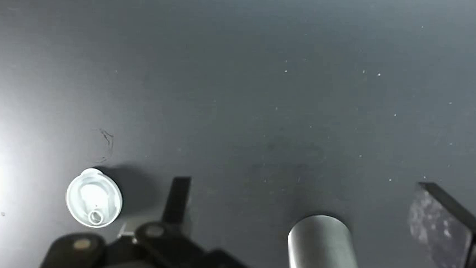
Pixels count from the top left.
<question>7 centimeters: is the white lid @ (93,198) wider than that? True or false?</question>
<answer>true</answer>
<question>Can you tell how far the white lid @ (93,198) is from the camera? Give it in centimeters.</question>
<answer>62.6</answer>
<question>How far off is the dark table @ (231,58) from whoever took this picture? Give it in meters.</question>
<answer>0.551</answer>
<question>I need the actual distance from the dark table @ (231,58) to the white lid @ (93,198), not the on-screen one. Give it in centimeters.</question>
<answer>29.9</answer>
